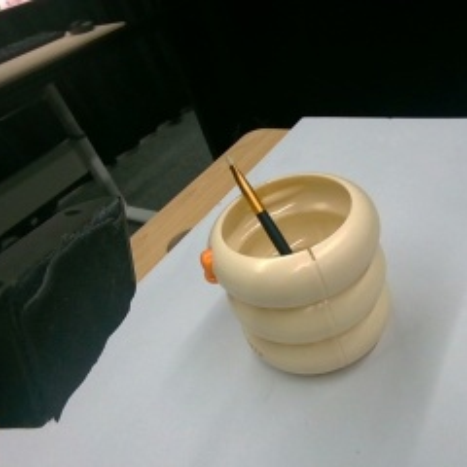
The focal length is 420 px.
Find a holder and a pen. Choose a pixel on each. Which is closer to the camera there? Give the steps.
Holder: at (302, 273), depth ≈ 21.5 cm
Pen: at (261, 211), depth ≈ 26.8 cm
Compare the depths: 21.5 < 26.8
Closer: holder
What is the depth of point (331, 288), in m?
0.224
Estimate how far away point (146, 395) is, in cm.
29.5
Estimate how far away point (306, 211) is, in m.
0.290
